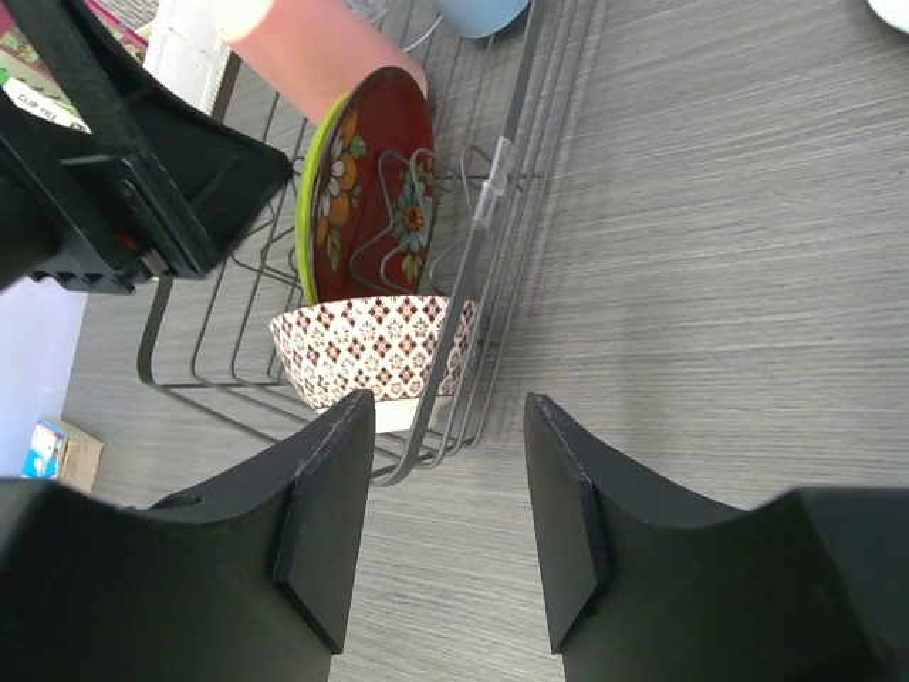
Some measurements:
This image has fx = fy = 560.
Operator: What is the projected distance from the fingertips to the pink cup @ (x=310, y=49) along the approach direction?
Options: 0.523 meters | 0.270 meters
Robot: 0.270 meters
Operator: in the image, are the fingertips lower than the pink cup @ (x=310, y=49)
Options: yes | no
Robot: yes
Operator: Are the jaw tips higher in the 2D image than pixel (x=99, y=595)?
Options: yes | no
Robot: yes
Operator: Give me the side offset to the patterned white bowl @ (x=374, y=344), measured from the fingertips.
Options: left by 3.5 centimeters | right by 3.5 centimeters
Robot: left by 3.5 centimeters
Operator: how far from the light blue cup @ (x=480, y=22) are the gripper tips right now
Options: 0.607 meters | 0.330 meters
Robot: 0.330 meters
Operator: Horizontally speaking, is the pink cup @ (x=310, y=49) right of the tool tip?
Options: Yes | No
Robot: No
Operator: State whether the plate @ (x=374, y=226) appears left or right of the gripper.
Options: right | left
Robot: left
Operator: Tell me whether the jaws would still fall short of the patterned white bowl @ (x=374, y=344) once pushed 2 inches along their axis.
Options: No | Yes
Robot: Yes
